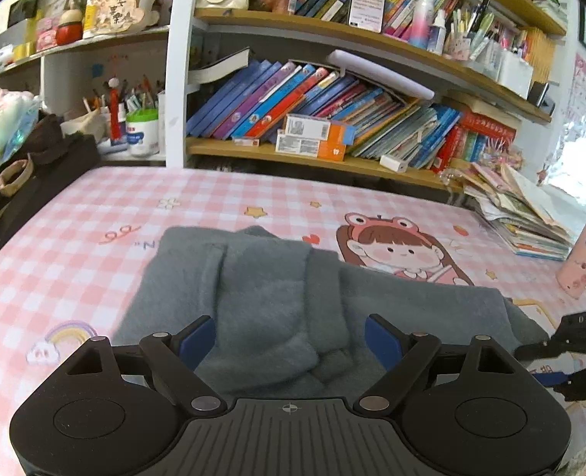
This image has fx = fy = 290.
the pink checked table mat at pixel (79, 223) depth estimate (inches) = 14
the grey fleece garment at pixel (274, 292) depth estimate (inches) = 9
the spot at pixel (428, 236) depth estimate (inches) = 18
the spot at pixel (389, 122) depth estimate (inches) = 23
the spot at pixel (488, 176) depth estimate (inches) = 21
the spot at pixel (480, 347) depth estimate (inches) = 3
